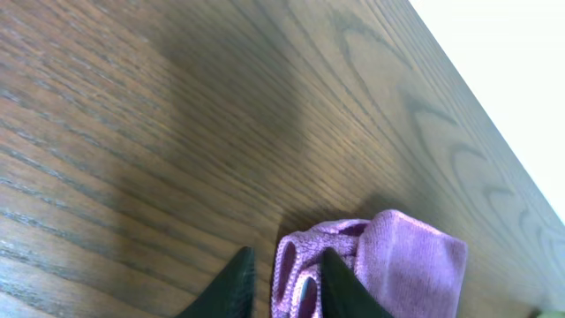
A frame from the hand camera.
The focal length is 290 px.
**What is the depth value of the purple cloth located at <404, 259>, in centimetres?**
19cm

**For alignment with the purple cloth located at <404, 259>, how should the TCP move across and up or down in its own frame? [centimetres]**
right 8cm, down 7cm

